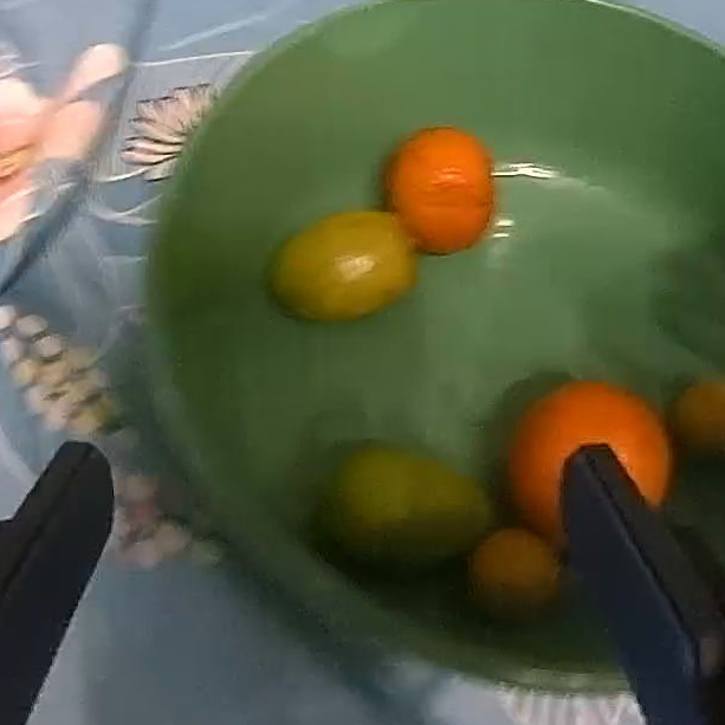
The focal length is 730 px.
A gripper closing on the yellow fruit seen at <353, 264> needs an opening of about 44 millimetres.
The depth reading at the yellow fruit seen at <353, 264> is 216 millimetres.
